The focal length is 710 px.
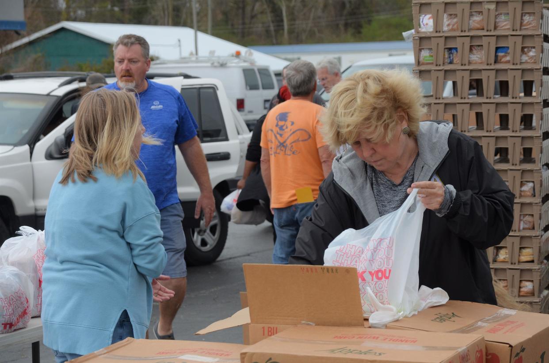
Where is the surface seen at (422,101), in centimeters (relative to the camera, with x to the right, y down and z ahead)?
(58, -31, 277)

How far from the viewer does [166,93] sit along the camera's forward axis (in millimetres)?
4805

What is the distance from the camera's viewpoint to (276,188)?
541cm

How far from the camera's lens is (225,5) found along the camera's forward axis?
2421 inches

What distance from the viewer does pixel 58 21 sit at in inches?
1751

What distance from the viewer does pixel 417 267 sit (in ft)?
7.95

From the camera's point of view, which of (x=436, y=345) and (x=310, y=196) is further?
(x=310, y=196)

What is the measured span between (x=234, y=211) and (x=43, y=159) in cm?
180

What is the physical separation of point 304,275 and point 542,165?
339 cm

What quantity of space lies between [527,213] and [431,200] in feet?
9.18

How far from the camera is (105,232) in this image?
289 centimetres

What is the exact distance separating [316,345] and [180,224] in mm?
2998

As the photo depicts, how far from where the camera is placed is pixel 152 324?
19.6 ft

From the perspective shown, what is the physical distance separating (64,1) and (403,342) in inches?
1900

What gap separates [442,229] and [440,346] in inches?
35.1

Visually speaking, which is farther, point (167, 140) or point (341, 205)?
point (167, 140)

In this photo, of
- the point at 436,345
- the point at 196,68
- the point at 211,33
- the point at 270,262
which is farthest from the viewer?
the point at 211,33

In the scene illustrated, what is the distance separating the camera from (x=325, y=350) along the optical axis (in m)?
1.88

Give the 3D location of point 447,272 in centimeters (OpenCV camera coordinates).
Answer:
(66, 35, 268)

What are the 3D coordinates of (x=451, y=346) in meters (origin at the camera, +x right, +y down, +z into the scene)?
(0.46, 0.43, 1.84)

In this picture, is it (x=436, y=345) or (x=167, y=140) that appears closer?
(x=436, y=345)

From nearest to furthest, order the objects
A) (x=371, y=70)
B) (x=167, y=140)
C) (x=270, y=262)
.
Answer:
(x=371, y=70), (x=167, y=140), (x=270, y=262)

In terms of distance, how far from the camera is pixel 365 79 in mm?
2656
